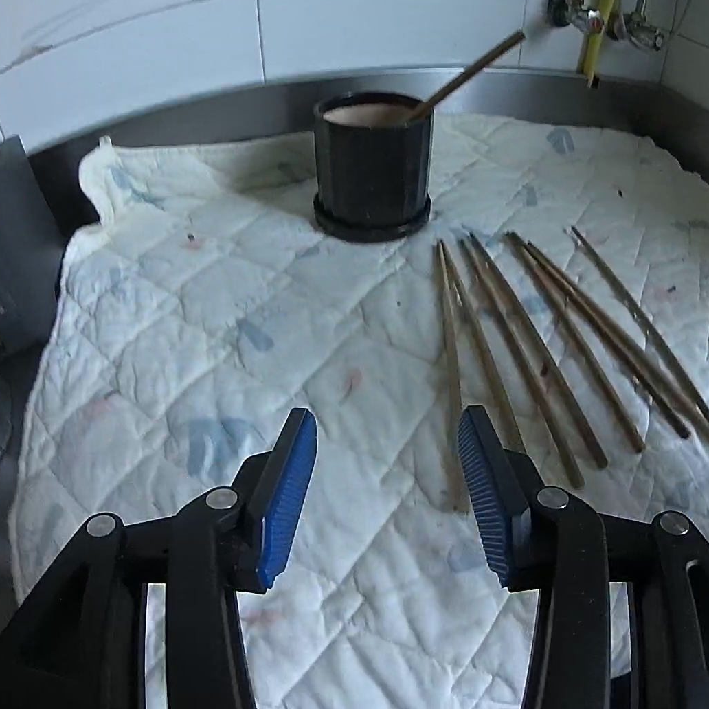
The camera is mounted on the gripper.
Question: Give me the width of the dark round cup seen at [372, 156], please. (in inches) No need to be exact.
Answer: I'd say 4 in.

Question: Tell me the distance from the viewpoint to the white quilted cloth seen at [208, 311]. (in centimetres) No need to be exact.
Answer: Maybe 31 cm.

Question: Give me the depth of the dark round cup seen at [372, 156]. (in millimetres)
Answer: 319 mm, roughly.

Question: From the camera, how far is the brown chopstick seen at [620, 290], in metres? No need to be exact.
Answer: The depth is 0.33 m.

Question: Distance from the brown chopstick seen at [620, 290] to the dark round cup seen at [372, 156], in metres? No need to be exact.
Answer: That's roughly 0.24 m.

